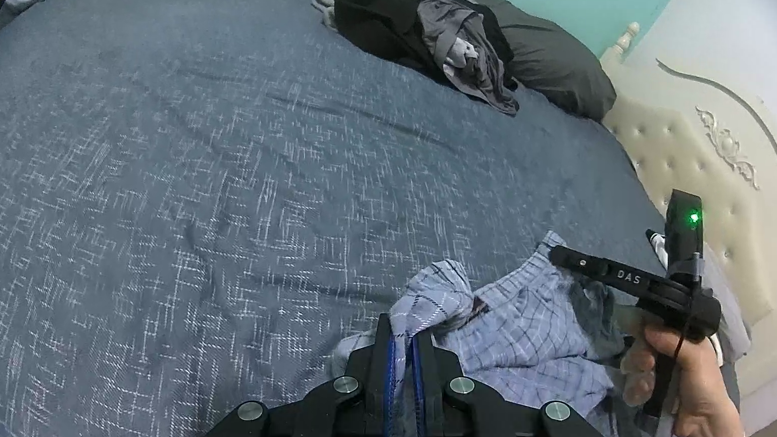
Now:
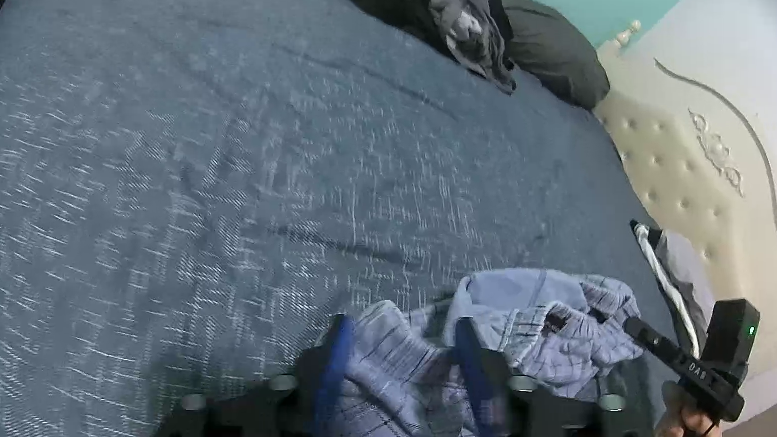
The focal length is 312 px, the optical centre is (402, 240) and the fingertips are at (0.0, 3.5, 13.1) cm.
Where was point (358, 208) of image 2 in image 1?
[350, 254]
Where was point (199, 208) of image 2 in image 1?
[201, 264]
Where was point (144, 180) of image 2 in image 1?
[151, 239]
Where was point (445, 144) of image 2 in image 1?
[441, 179]
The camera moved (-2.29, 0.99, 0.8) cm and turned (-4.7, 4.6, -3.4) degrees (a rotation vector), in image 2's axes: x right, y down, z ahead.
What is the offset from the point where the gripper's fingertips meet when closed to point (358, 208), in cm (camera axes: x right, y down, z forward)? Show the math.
Match in image 1: (350, 254)
Lens distortion: small
With the camera's turn undone = (350, 254) rotated by (4.7, -4.6, 3.4) degrees = (324, 224)
Shift in x = 324 - 358 = -34 px
Pixels from centre = 324 - 402 = -78 px
Depth = (focal length * move right - pixels from centre * move ahead) / shift = (312 * (-2.29) - (-78) * 0.8) / (-34) = (-714.48 - (-62.4)) / (-34) = -652.08 / (-34) = 19.2 cm
Right of the camera = (x - centre x) * depth / focal length = (358 - 402) * 19.2 / 312 = -2.7 cm
Down from the camera = (y - centre y) * depth / focal length = (208 - 240) * 19.2 / 312 = -2.0 cm
From the fingertips = (right, down, depth) - fingertips = (-2.7, -2.0, 19.2) - (0.0, 3.5, 13.1) = (-2.7, -5.5, 6.1) cm
Between the fingers? no
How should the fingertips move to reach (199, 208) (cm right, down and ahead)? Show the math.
Match in image 1: (201, 264)
Lens distortion: too large to triangulate
Depth ≈ 13.1 cm
Right of the camera ≈ -10.1 cm
Down from the camera ≈ -1.6 cm
From the fingertips = (right, down, depth) - fingertips = (-10.1, -1.6, 13.1) - (0.0, 3.5, 13.1) = (-10.1, -5.1, 0.0) cm
Between the fingers? no
